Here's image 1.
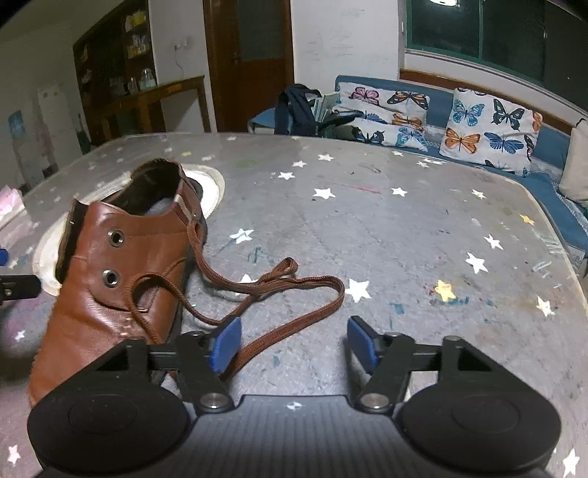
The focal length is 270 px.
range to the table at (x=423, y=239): 0.253 metres
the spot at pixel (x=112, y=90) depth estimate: 2.978 metres
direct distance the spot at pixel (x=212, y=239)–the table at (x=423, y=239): 0.212 metres
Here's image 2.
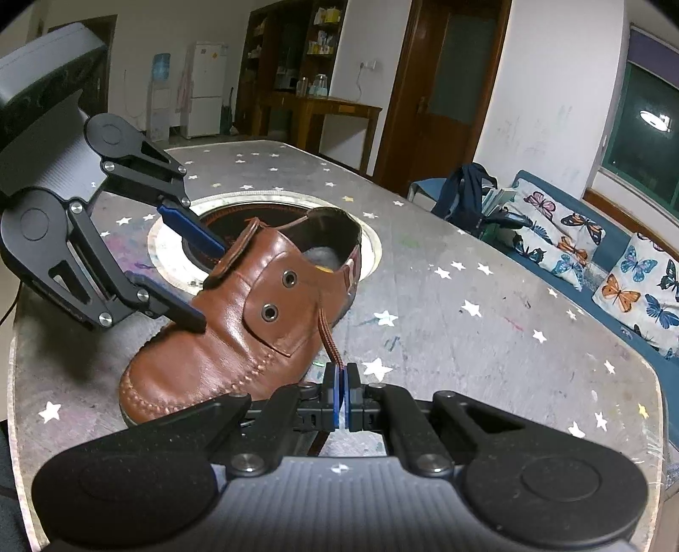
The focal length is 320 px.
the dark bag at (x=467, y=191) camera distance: 1.175 metres
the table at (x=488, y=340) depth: 0.313 metres
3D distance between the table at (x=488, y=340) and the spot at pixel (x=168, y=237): 0.410 metres
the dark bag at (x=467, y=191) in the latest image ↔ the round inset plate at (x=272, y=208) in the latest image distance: 0.978 metres
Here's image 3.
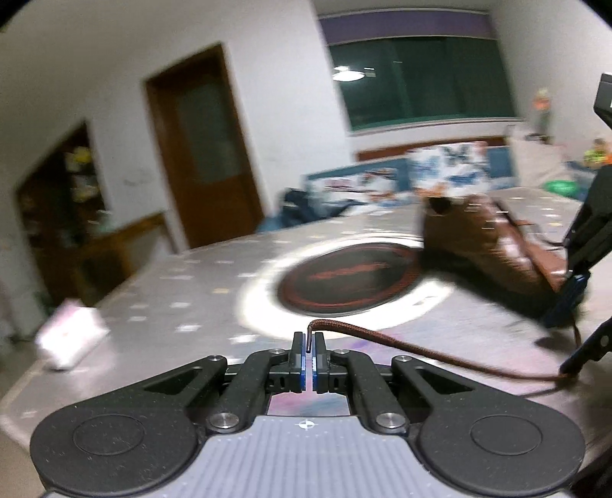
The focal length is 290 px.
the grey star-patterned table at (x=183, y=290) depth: 0.508 metres
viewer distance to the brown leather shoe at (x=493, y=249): 0.238 metres
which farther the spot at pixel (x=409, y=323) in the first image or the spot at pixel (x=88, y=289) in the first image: the spot at pixel (x=409, y=323) in the first image
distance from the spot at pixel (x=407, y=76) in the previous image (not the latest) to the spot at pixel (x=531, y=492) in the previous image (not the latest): 2.721 metres
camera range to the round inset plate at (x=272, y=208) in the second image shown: 0.486 metres
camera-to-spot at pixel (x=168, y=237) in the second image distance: 0.368 metres
